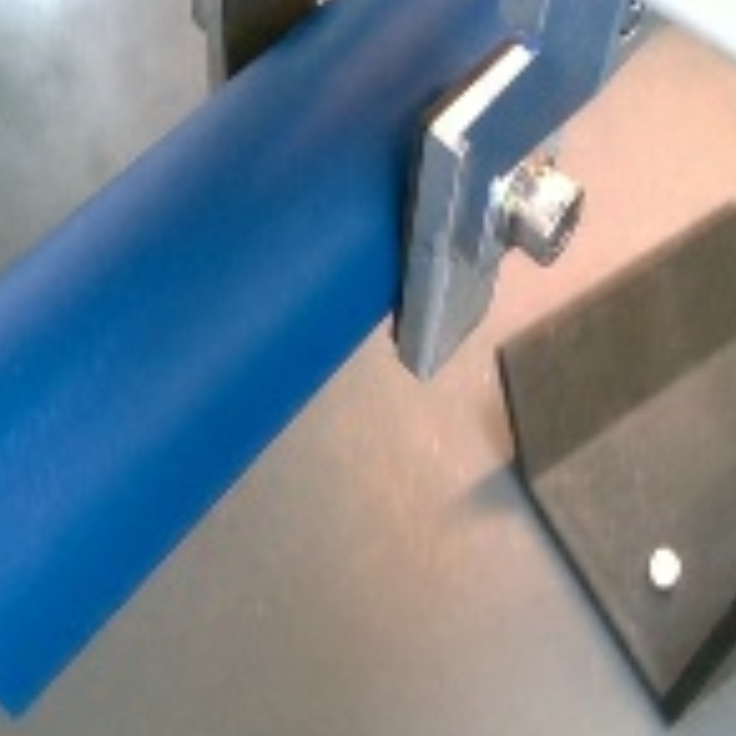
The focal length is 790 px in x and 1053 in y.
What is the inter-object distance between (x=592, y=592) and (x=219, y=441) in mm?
199

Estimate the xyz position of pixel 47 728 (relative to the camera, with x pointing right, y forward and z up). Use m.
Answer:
(-0.107, 0.253, -0.091)

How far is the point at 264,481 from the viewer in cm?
30.3

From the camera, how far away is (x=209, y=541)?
28.9 cm

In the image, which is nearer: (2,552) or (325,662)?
(2,552)

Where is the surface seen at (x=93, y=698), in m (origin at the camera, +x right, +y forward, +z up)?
(-0.094, 0.259, -0.085)

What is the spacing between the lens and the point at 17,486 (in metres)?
0.102

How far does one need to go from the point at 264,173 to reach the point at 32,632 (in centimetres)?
6.3

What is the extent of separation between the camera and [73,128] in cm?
32.4

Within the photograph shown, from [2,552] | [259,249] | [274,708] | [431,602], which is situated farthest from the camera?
[431,602]

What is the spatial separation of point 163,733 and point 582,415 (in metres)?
0.176

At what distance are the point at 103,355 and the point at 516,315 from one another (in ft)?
0.847

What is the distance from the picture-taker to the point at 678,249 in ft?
1.046

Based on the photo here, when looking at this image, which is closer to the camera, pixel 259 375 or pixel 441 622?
pixel 259 375

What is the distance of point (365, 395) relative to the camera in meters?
0.324

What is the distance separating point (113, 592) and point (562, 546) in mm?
211

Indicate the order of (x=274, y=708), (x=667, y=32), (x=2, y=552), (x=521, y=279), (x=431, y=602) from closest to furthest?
(x=2, y=552) → (x=274, y=708) → (x=431, y=602) → (x=521, y=279) → (x=667, y=32)

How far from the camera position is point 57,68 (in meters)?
0.320

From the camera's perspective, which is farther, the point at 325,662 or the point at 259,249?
the point at 325,662

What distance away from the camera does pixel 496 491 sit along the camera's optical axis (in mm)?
307

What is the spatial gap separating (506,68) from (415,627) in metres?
0.185

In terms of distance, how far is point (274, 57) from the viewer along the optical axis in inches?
5.59

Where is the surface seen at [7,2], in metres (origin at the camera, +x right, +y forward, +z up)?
(-0.147, 0.311, 0.112)
